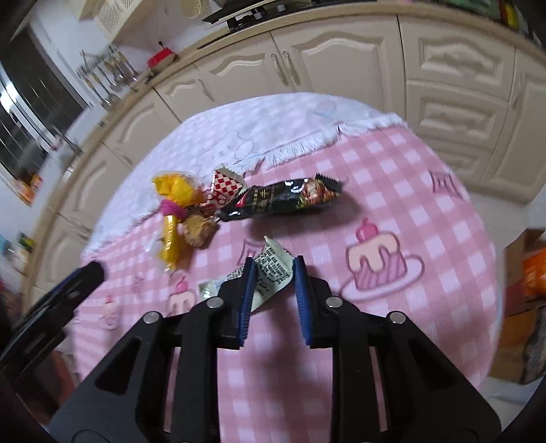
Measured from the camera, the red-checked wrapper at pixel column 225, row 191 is 17.4 centimetres away.
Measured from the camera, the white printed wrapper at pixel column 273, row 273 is 12.2 centimetres away.
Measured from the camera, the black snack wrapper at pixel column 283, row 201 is 14.6 centimetres away.
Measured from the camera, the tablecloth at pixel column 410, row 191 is 12.7 centimetres away.
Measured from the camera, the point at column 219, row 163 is 22.7 centimetres away.
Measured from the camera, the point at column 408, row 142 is 14.9 centimetres away.
